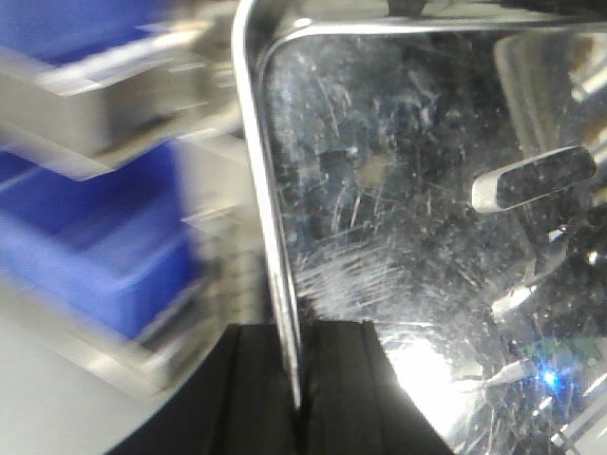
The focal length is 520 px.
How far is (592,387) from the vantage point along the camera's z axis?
0.189 m

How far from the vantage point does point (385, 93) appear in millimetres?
173

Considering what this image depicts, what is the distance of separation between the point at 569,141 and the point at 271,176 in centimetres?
11.9

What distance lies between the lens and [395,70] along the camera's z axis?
0.576 feet

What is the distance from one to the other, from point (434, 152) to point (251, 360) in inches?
4.35

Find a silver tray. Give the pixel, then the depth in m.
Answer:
[440, 241], 0.171 m

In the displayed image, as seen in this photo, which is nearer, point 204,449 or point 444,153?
point 204,449

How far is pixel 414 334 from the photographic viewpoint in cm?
16.3

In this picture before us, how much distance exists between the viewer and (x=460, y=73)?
7.21 inches

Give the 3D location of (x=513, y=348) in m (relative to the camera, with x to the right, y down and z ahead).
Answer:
(0.069, 0.040, 0.176)

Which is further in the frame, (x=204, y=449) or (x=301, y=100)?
(x=301, y=100)

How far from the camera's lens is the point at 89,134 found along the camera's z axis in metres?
0.549

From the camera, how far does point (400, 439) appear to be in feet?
0.243

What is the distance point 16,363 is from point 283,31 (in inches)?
41.38

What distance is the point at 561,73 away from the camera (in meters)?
0.196

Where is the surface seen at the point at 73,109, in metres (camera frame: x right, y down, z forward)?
(-0.234, -0.120, 0.524)

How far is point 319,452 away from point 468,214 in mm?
122
